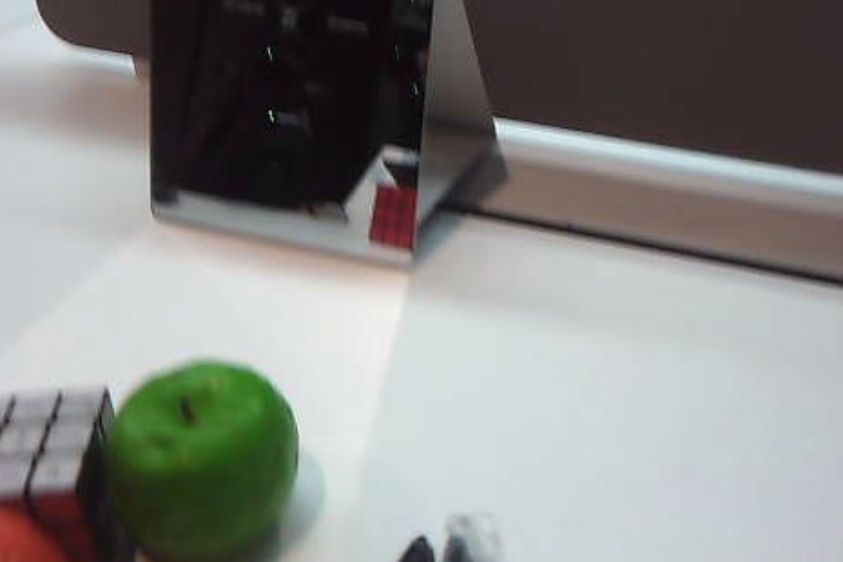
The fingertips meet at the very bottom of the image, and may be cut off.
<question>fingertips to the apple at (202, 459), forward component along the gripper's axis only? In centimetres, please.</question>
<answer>approx. 17.0 cm</answer>
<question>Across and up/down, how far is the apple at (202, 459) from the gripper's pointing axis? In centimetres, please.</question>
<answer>left by 12.2 cm, down by 16.9 cm</answer>
